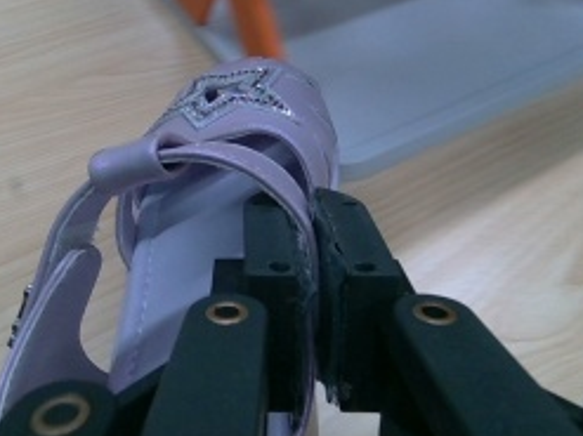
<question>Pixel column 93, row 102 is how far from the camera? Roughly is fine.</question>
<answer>The depth is 11 inches.</answer>
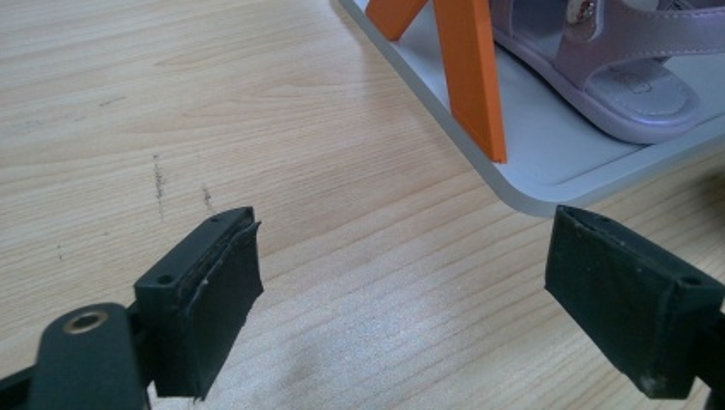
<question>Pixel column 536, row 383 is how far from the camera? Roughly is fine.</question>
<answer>The depth is 5 inches.</answer>
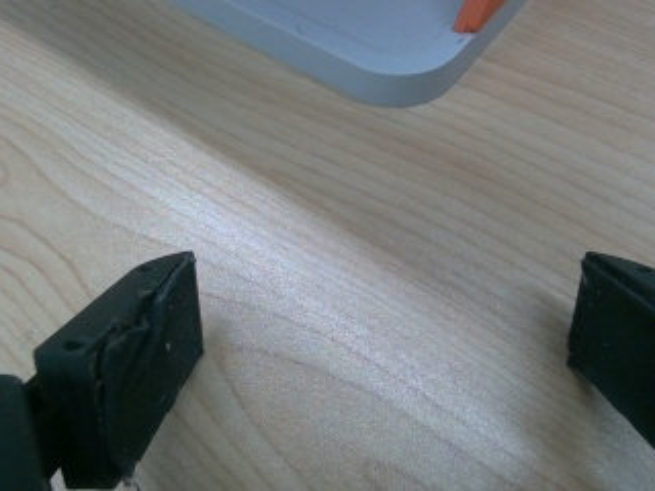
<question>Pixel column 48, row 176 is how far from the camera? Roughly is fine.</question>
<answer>The depth is 5 inches.</answer>
